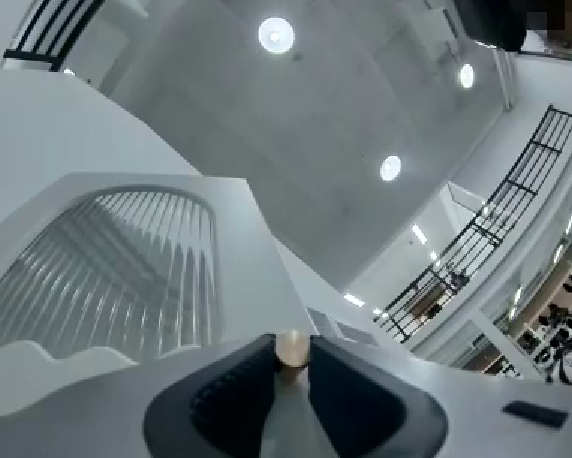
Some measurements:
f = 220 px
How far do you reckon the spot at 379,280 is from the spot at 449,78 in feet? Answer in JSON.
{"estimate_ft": 19.4}
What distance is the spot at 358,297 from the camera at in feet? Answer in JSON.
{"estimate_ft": 21.8}
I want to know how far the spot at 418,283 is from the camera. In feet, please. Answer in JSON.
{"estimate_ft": 15.5}
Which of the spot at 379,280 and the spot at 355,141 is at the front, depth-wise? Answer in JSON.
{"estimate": "spot at 355,141"}
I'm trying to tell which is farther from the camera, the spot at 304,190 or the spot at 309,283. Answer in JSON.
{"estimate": "spot at 304,190"}
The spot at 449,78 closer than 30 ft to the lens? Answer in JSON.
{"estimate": true}
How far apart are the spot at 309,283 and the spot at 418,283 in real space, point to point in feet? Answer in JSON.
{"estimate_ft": 14.2}
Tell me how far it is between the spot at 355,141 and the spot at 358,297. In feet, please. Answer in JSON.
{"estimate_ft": 14.8}
